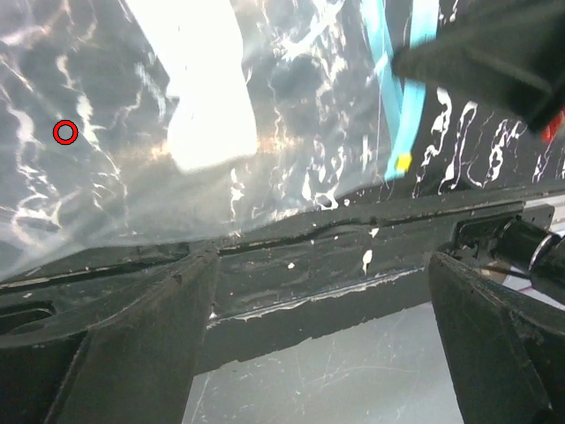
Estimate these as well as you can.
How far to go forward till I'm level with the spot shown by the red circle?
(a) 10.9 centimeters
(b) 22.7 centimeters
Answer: a
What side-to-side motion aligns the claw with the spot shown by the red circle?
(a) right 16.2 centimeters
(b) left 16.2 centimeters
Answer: b
